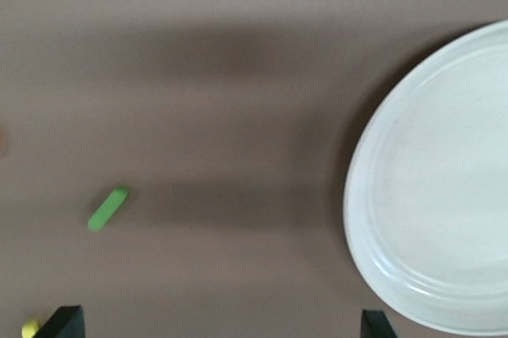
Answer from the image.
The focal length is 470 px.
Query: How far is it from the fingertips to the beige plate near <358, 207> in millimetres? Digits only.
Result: 130
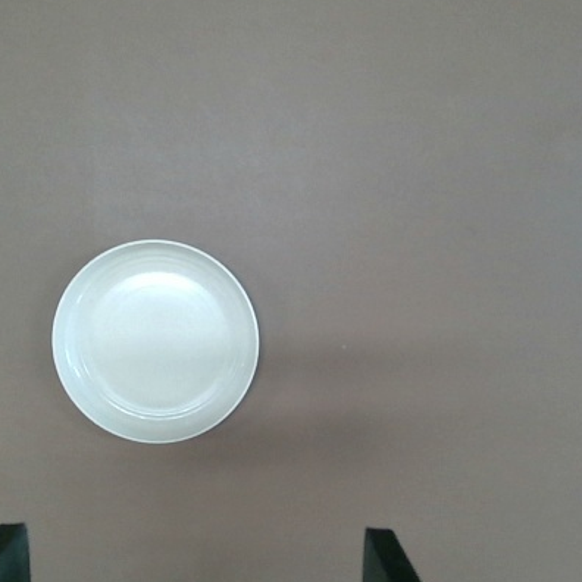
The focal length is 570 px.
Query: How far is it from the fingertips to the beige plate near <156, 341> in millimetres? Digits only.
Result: 412
